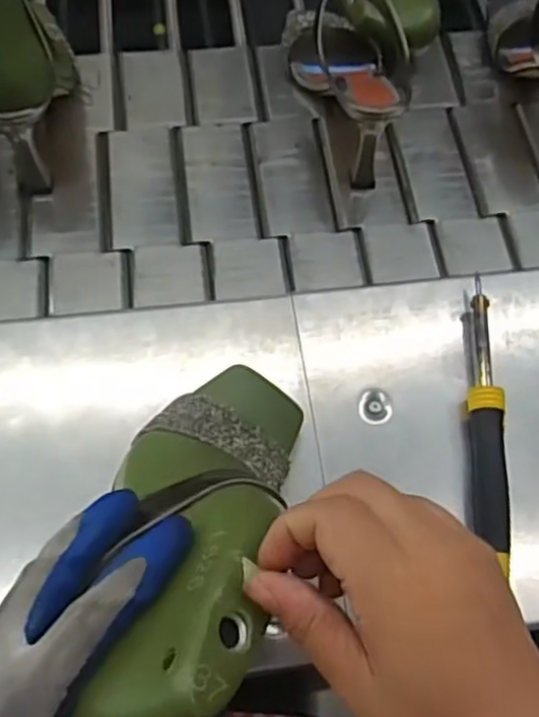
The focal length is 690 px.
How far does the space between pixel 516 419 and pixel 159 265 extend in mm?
297

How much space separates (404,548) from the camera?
238 millimetres

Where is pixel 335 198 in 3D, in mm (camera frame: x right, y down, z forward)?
(58, -140, 600)

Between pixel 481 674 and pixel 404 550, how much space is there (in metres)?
0.045

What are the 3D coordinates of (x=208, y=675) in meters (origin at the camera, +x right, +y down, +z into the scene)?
(-0.021, 0.109, 0.236)

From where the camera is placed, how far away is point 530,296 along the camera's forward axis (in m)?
0.506

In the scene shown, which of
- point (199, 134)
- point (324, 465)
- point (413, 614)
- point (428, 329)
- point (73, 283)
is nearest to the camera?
point (413, 614)

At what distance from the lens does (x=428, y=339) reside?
0.488m

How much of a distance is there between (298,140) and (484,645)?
50.0cm

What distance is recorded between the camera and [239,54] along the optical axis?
67.4cm

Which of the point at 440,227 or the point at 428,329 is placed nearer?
the point at 428,329

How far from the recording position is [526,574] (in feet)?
1.392

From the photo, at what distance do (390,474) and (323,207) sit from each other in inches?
10.14

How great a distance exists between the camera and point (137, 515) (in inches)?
12.44

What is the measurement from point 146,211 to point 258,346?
0.181 metres

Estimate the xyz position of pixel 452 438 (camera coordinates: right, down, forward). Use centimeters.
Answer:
(12.4, 5.4, 46.1)

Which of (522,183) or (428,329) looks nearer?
(428,329)

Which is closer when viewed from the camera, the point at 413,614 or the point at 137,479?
the point at 413,614

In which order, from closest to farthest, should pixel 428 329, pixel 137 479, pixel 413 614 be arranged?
pixel 413 614 → pixel 137 479 → pixel 428 329

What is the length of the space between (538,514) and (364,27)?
0.456m

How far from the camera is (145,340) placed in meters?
0.478

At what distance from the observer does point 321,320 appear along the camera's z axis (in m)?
0.491

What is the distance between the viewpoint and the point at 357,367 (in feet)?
1.549
